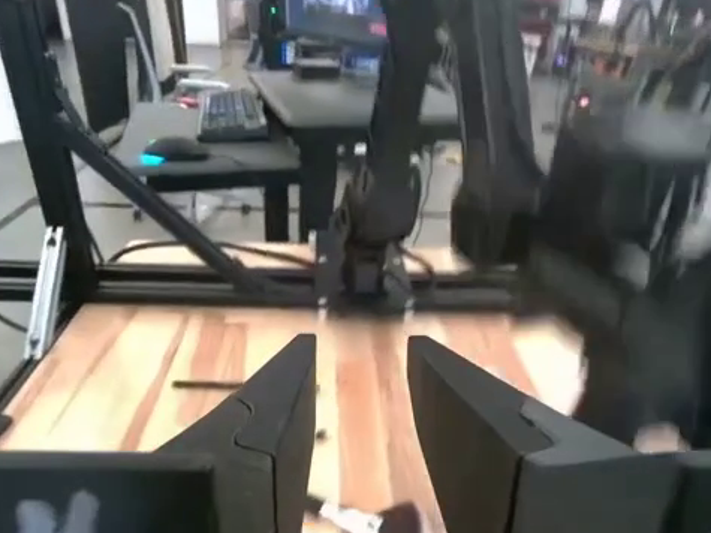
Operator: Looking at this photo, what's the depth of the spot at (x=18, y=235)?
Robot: ~2.425 meters
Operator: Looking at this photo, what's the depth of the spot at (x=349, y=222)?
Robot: ~0.563 meters
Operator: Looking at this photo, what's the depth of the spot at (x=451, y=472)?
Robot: ~0.082 meters
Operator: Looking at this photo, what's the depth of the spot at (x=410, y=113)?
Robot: ~0.477 meters
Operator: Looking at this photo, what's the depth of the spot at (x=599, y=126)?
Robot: ~0.261 meters
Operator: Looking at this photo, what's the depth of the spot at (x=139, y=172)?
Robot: ~0.841 meters
